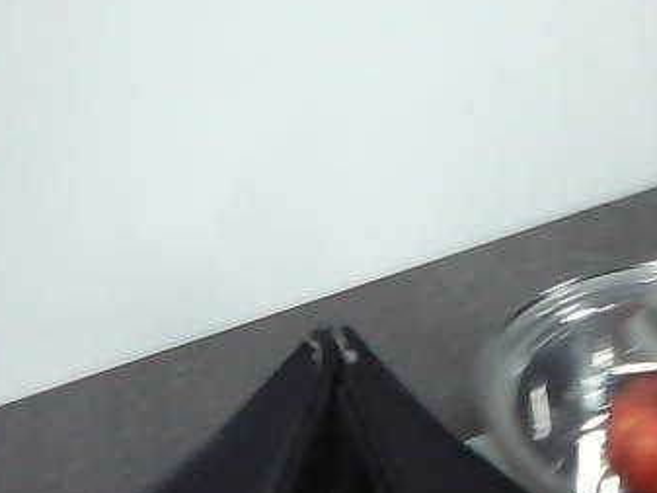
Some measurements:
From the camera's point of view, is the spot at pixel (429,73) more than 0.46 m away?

yes

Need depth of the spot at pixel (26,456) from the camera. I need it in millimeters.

The depth is 761 mm.

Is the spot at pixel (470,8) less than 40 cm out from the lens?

no

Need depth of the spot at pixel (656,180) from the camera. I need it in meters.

I'd say 1.008 m.

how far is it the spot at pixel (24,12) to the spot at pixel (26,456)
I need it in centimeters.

Estimated: 37.4 cm.

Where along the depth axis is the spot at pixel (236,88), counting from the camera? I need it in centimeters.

The spot at pixel (236,88) sits about 81.1 cm away.

